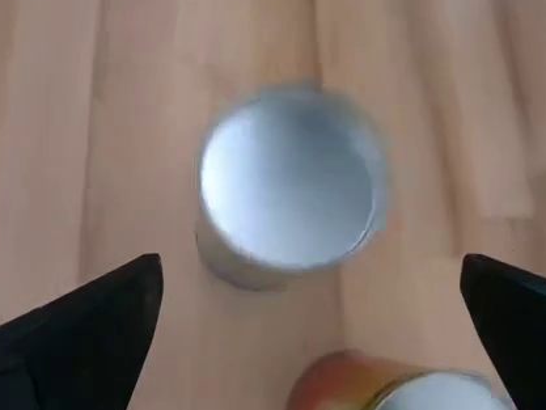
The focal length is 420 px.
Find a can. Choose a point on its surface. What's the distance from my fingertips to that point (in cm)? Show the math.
Where the fingertips would meet: pixel (322, 267), depth ≈ 10.9 cm
Can: pixel (291, 173), depth ≈ 14.0 cm
Ahead = object depth - fingertip depth = 14.0 - 10.9 = 3.1 cm
Right of the fingertips ≈ -0.7 cm
Down from the fingertips ≈ -2.6 cm
Total distance = sqrt(ahead^2 + right^2 + down^2) = sqrt(3.1^2 + (-0.7)^2 + (-2.6)^2) = 4.1 cm
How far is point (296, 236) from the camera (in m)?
0.136
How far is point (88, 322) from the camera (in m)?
0.072
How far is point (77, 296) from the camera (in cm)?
7.8
